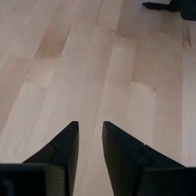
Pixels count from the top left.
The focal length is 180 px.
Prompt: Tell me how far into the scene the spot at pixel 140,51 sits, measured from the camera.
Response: 0.372 metres

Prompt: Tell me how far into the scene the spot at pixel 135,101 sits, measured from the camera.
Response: 0.321 metres

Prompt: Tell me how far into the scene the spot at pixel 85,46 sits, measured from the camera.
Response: 0.353 metres

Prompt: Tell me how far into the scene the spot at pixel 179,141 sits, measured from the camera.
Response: 0.305 metres

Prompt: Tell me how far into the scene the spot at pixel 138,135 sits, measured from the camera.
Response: 0.295 metres

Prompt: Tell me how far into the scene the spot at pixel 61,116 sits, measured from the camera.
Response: 0.284 metres

